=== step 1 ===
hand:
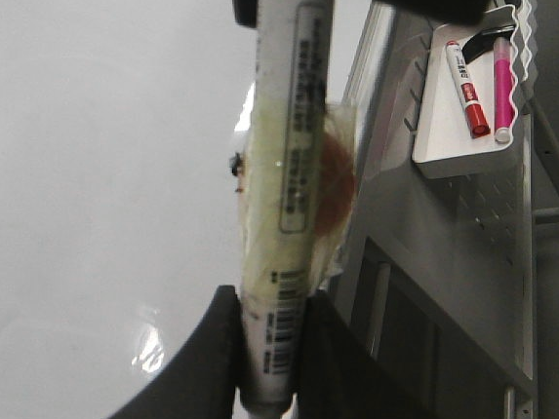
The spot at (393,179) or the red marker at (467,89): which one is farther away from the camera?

The red marker at (467,89)

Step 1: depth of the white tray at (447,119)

46.5 cm

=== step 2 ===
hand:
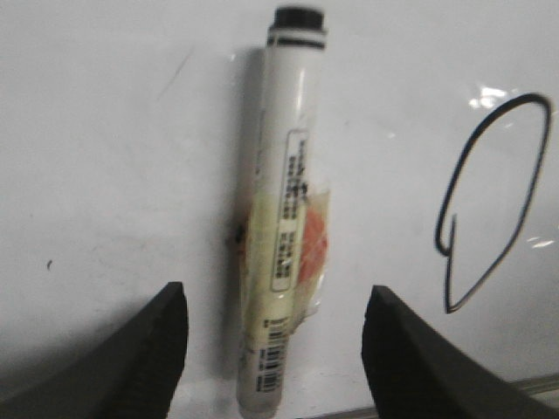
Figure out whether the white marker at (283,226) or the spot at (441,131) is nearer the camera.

The white marker at (283,226)

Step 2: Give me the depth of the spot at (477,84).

14.2 cm

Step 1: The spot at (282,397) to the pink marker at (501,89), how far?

42.8 cm

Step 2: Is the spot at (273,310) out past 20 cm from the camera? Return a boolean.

False

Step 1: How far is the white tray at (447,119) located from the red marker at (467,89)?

3.8 cm

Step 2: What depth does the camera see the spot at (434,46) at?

13.4 cm

